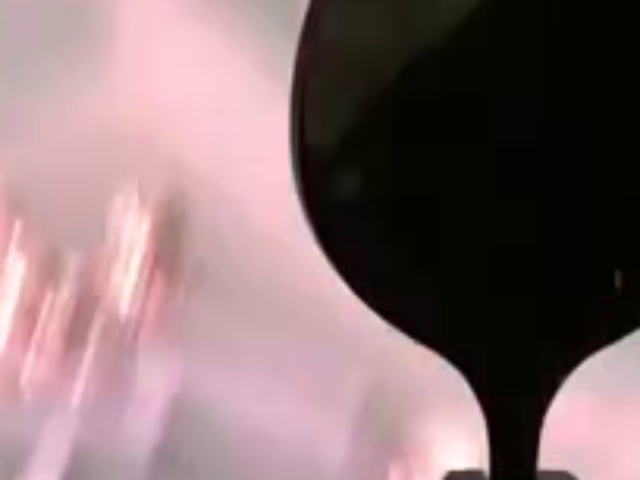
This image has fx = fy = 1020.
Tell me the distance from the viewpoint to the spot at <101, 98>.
The spot at <101, 98> has a depth from the camera of 36 cm.
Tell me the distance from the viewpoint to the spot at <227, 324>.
The spot at <227, 324> has a depth from the camera of 30 cm.
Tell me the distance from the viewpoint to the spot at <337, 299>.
The spot at <337, 299> has a depth from the camera of 30 cm.
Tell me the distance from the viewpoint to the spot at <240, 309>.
The spot at <240, 309> has a depth from the camera of 31 cm.
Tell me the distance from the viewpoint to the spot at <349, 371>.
The spot at <349, 371> has a depth from the camera of 29 cm.
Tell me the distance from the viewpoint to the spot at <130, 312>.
The spot at <130, 312> has a depth from the camera of 31 cm.
